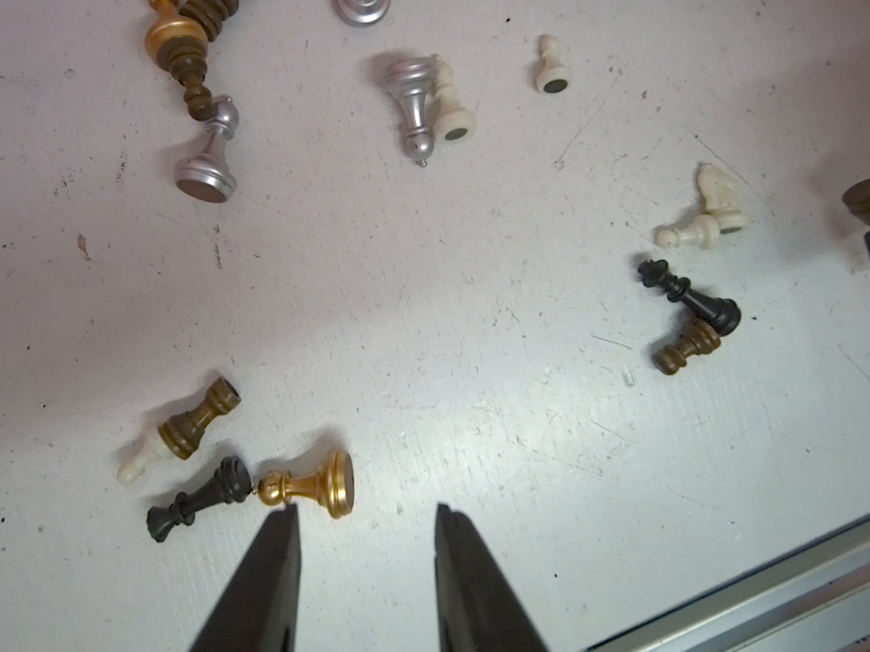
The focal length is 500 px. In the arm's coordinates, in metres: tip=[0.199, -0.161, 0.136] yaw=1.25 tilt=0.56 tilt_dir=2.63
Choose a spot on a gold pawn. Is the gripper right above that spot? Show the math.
Gold pawn: pixel (316, 486)
Spot straight below the gripper: (330, 404)
Offset right in the picture ≈ -0.005 m
Offset up in the picture ≈ -0.028 m
Picture right, in the arm's axes = (cos(yaw), sin(yaw)) = (cos(1.25), sin(1.25)) = (0.315, 0.949)
Picture up, in the arm's axes = (-sin(yaw), cos(yaw)) = (-0.949, 0.315)
Move = offset right × picture right + offset up × picture up = -0.005 × (0.315, 0.949) + (-0.028) × (-0.949, 0.315) = (0.025, -0.014) m
New position = tip + move = (0.199, -0.161) + (0.025, -0.014) = (0.224, -0.175) m
Distance to move = √(0.025² + (-0.014)²) = 0.029 m
Lined up (within 0.02 m)? 0.029 ≥ 0.02, so no
